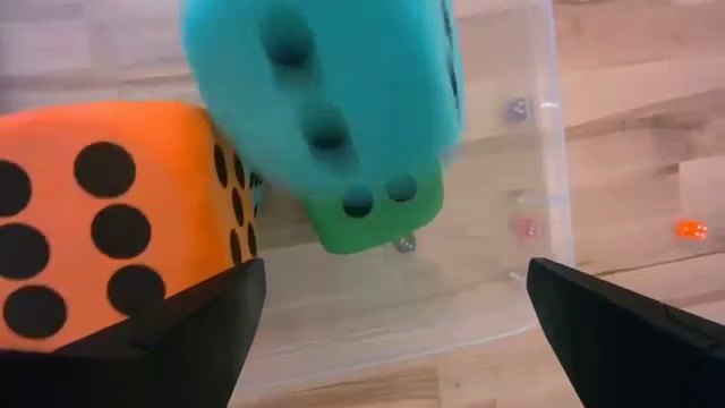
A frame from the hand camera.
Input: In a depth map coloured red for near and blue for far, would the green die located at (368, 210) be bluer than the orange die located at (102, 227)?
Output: yes
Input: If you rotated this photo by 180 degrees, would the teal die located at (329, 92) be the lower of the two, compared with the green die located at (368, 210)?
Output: yes
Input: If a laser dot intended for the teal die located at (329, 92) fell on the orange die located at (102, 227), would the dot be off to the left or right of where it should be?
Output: left
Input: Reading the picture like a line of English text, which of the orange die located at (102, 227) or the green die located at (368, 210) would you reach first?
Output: the orange die
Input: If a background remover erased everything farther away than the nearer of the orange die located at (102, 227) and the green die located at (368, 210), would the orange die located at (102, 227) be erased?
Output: no
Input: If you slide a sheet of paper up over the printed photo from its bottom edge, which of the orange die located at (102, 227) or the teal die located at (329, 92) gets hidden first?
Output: the orange die
